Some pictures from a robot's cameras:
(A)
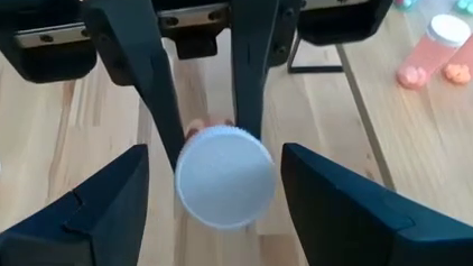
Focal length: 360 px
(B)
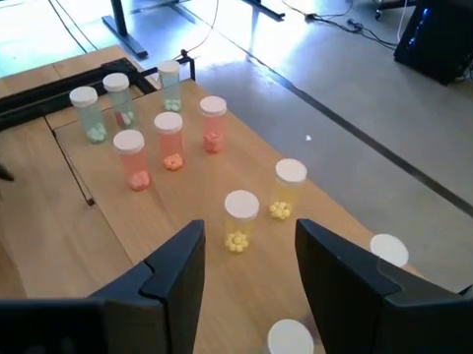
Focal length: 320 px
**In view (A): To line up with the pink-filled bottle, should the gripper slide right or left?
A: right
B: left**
A: right

